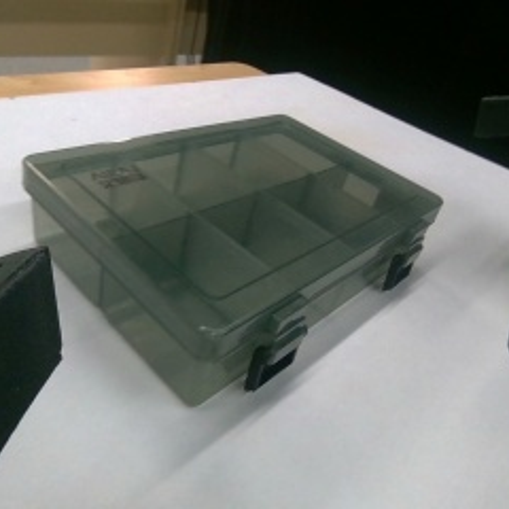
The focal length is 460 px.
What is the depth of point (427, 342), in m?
0.243
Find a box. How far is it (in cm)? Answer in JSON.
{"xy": [217, 227], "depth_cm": 20.7}
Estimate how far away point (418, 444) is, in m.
0.190
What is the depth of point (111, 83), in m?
0.506
